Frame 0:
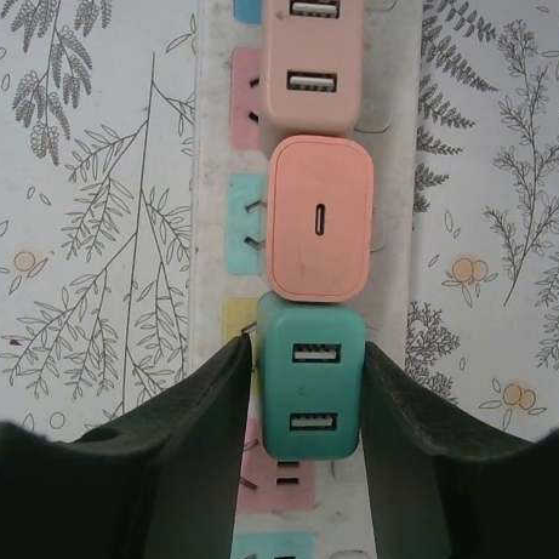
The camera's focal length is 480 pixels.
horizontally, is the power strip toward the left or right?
Right
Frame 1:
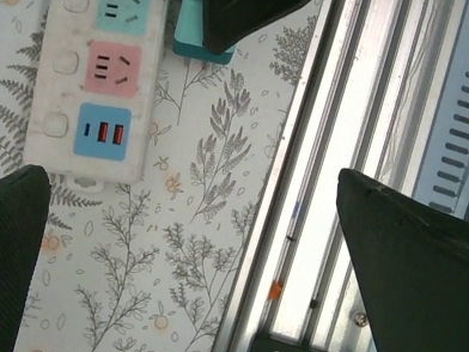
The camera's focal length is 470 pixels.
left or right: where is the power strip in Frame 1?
Left
